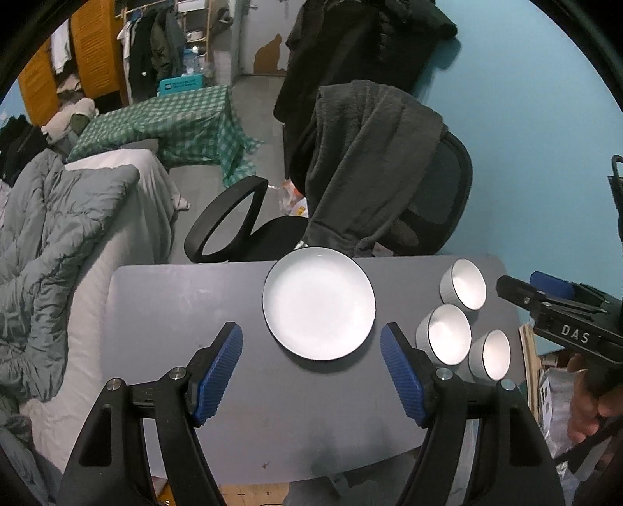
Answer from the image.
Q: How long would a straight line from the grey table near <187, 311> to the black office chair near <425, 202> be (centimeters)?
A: 53.7 cm.
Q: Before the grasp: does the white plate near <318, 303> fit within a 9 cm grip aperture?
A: No.
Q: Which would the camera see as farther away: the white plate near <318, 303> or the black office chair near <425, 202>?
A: The black office chair.
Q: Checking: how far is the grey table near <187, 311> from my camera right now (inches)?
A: 13.0 in.
